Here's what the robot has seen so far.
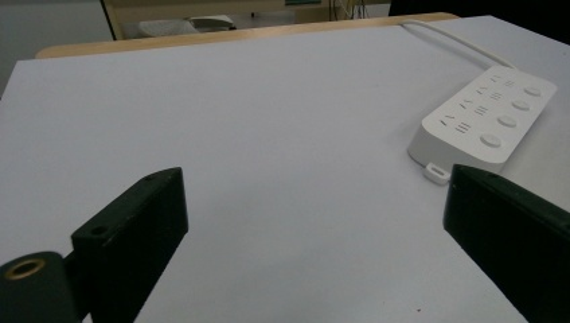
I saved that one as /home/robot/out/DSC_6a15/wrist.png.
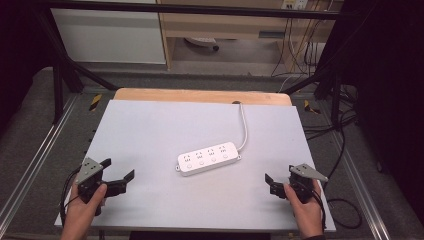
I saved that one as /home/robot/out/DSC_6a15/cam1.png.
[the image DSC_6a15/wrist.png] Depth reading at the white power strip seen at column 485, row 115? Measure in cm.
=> 25.6 centimeters
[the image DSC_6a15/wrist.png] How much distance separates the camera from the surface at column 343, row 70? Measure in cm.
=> 37.0 centimeters
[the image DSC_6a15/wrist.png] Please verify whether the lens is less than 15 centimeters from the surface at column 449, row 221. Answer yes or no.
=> Yes
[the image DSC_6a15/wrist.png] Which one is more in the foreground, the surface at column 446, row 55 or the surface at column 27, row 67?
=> The surface at column 27, row 67
